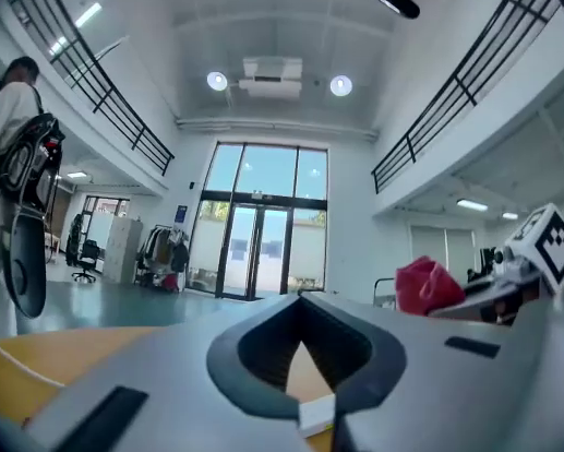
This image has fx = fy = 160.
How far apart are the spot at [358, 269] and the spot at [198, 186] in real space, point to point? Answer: roughly 4.711 metres
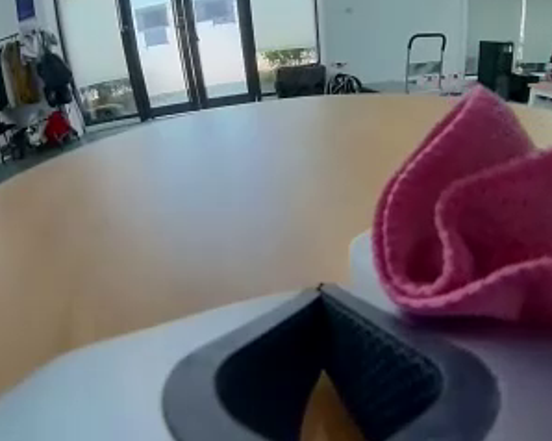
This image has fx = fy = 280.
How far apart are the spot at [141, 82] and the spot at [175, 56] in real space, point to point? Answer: roughly 0.588 metres
